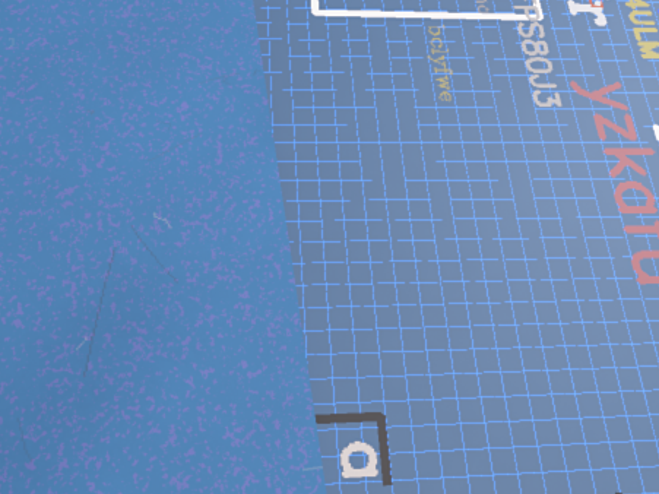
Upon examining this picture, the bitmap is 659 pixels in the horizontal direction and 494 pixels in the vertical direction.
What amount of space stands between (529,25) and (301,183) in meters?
0.145

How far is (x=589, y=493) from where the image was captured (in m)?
0.246

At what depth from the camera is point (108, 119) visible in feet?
0.927

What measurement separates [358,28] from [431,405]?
17.7cm

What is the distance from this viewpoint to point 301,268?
26.7cm

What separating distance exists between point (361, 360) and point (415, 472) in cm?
4.4

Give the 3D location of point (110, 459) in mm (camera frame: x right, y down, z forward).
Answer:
(-76, 73, 230)

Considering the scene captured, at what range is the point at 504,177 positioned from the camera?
295 millimetres

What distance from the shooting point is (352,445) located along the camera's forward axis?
0.242 metres

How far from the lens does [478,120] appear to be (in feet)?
1.002

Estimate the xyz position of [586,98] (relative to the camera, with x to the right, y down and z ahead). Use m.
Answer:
(0.120, -0.069, 0.318)

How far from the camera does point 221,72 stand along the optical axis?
0.299 meters

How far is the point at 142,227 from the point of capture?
0.265 meters

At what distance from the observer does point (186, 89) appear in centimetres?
29.3

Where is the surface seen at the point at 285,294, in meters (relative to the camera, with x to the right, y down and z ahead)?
(-0.017, 0.018, 0.261)
